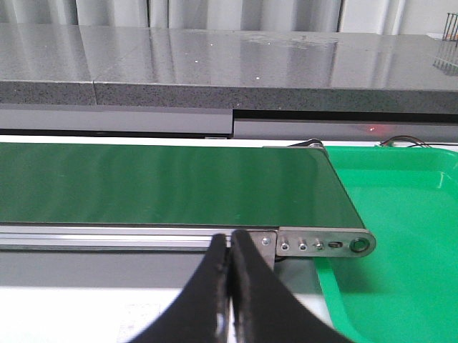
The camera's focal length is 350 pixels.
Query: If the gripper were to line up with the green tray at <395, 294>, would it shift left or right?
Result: Right for the green tray at <395, 294>.
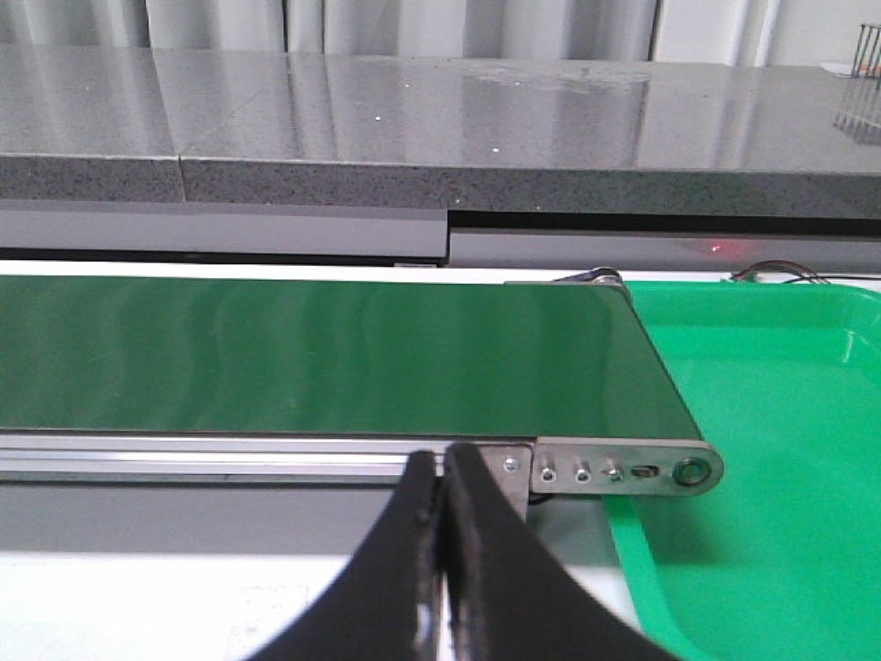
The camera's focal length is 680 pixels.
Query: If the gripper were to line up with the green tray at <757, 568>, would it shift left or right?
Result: Right for the green tray at <757, 568>.
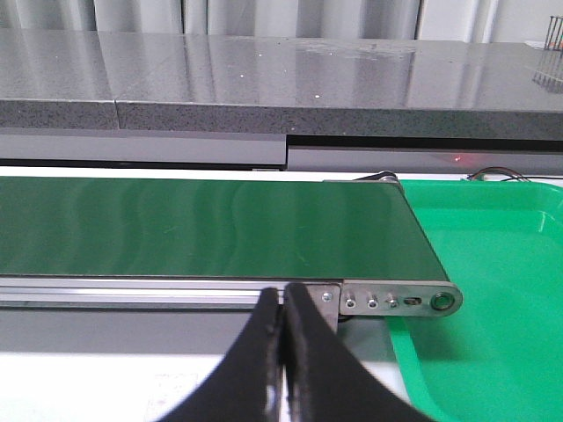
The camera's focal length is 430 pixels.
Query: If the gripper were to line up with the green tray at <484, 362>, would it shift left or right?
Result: Right for the green tray at <484, 362>.
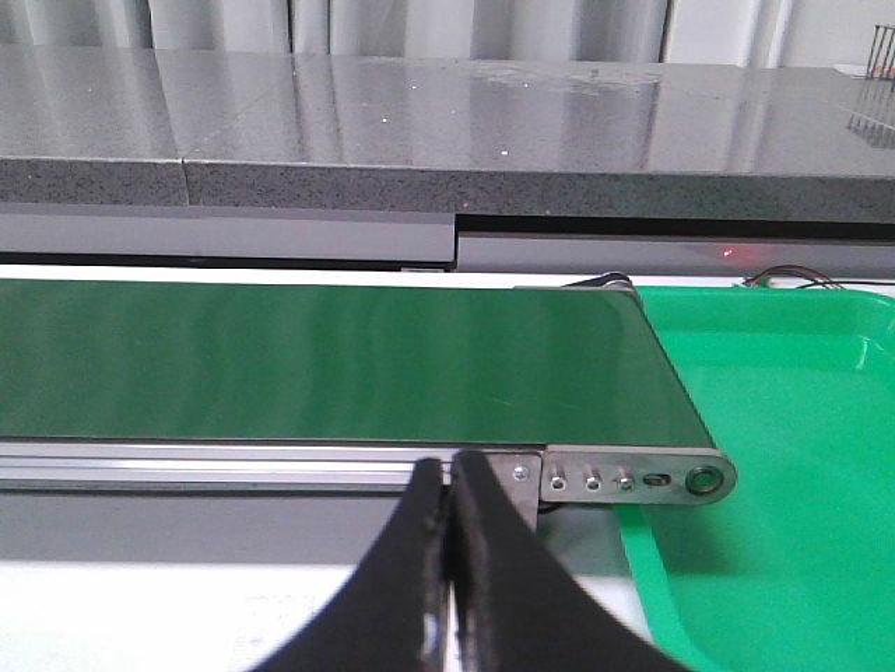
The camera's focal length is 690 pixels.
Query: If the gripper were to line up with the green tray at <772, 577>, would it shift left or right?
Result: Right for the green tray at <772, 577>.
